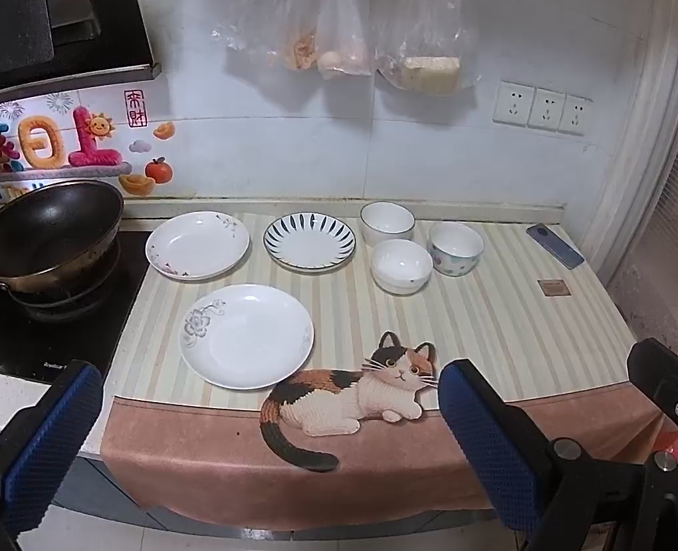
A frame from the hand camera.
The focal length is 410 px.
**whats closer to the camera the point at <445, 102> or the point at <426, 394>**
the point at <426, 394>

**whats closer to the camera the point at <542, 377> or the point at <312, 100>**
the point at <542, 377>

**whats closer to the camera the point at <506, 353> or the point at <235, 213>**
the point at <506, 353>

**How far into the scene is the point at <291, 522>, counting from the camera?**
576 mm

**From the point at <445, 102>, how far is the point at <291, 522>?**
814 mm

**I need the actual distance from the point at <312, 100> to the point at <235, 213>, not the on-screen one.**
304 mm

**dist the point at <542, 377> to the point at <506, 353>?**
80 mm

